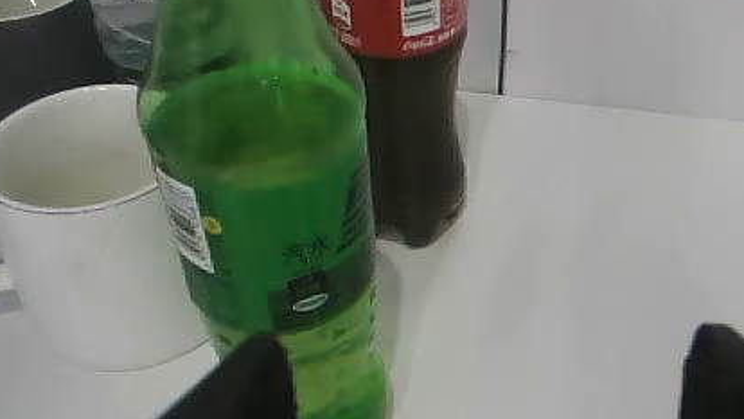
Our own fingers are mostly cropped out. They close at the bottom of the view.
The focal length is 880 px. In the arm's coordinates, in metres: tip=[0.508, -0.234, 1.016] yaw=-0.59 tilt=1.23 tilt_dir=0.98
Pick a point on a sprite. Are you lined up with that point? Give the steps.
Sprite: at (263, 160)
Spot straight below the gripper: below the image
Offset right in the image ≈ -0.053 m
Offset up in the image ≈ 0.094 m
Image right, in the arm's axes = (cos(yaw), sin(yaw)) = (cos(-0.59), sin(-0.59)) = (0.831, -0.556)
Image up, in the arm's axes = (-sin(yaw), cos(yaw)) = (0.556, 0.831)
Move = offset right · image right + offset up · image up = -0.053 · (0.831, -0.556) + 0.094 · (0.556, 0.831) = (0.008, 0.108) m
Goal = tip + move = (0.508, -0.234) + (0.008, 0.108) = (0.516, -0.126) m
Length of the move = √(0.008² + 0.108²) = 0.108 m
Lined up (within 0.02 m)? 0.108 ≥ 0.02, so no
